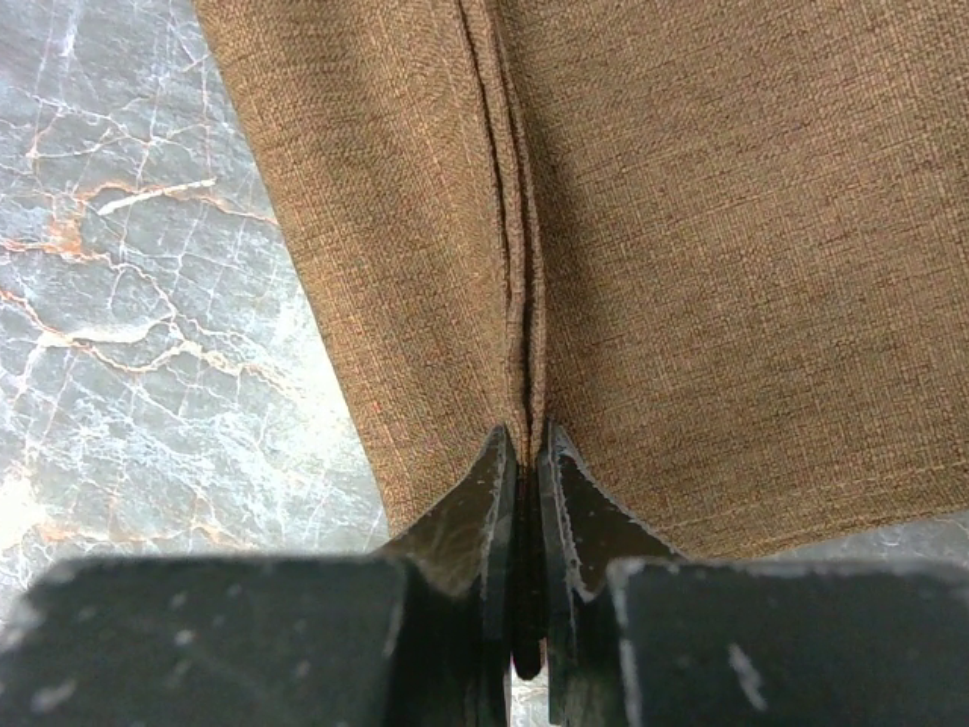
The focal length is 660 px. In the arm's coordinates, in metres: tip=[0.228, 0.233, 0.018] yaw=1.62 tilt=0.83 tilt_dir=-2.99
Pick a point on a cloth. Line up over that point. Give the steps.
Cloth: pixel (707, 227)
Spot straight below the gripper: (534, 433)
Error right in the picture ~ 0.039 m
Error up in the picture ~ 0.047 m
Picture right, in the arm's axes = (cos(yaw), sin(yaw)) = (cos(1.62), sin(1.62)) = (-0.049, 0.999)
Picture up, in the arm's axes = (-sin(yaw), cos(yaw)) = (-0.999, -0.049)
Move = error right * picture right + error up * picture up = 0.039 * (-0.049, 0.999) + 0.047 * (-0.999, -0.049) = (-0.049, 0.037) m
Goal = tip + move = (0.228, 0.233) + (-0.049, 0.037) = (0.179, 0.270) m
Distance to move = sqrt((-0.049)**2 + 0.037**2) = 0.061 m
Lined up before moving (within 0.02 m)? 0.061 >= 0.02, so no
